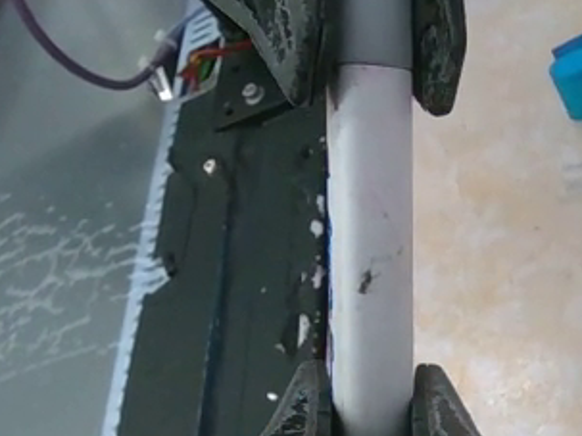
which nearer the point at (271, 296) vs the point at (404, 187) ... The point at (404, 187)
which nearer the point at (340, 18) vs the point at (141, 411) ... The point at (340, 18)
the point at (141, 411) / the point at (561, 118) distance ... 26 cm
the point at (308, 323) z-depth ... 41 cm
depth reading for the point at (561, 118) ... 39 cm
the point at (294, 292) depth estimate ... 42 cm
